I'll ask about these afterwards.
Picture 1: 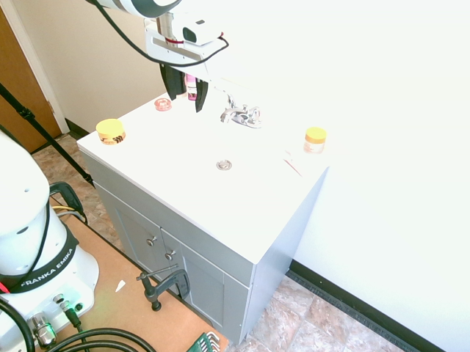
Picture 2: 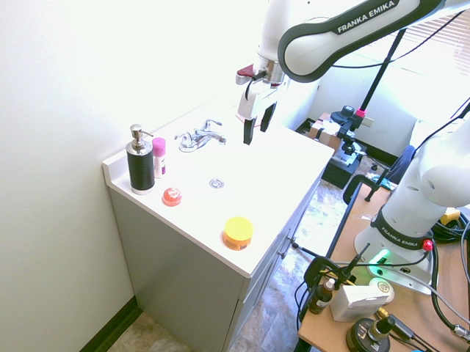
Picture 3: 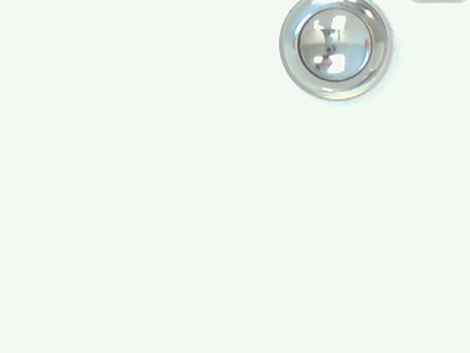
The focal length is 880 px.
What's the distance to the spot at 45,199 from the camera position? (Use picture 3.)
It's roughly 45.0 cm from the lens.

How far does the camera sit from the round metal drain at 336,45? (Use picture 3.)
The depth is 43.9 cm.

